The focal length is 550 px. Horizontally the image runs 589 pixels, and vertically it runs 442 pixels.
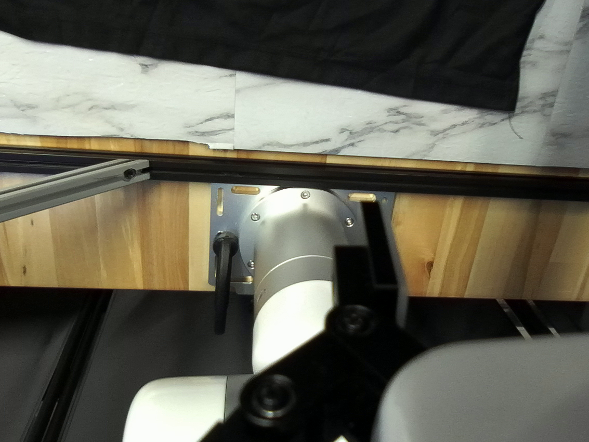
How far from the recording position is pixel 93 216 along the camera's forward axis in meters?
0.55

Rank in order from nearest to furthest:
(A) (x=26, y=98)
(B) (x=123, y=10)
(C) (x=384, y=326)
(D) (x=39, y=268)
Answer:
1. (C) (x=384, y=326)
2. (B) (x=123, y=10)
3. (A) (x=26, y=98)
4. (D) (x=39, y=268)

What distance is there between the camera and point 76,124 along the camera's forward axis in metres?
0.50

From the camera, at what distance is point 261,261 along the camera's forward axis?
19.72 inches

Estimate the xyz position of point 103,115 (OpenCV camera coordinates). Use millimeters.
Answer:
(-174, -96, 501)

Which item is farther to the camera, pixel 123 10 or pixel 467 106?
pixel 467 106

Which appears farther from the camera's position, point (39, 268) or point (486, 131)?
point (39, 268)

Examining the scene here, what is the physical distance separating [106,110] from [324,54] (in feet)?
0.67

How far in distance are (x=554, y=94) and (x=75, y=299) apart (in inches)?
21.91

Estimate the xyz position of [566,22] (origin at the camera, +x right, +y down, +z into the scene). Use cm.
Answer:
(24.7, -18.0, 48.9)

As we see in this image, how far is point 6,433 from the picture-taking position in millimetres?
499

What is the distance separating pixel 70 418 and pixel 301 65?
0.38 m

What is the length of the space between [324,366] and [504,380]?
0.04 meters

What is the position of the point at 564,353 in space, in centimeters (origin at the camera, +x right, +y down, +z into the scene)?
(3.8, 1.9, 7.7)

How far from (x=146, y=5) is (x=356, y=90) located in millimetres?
196

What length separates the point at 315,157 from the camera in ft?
1.76

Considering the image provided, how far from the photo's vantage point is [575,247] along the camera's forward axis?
61.4 centimetres

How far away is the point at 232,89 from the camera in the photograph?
497 millimetres

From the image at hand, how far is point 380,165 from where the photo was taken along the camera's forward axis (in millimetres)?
545

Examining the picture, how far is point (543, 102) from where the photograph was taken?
52.3 centimetres

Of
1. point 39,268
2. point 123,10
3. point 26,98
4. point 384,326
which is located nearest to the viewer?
point 384,326

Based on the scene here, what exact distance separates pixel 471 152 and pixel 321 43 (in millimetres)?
187

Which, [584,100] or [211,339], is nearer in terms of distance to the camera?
[584,100]
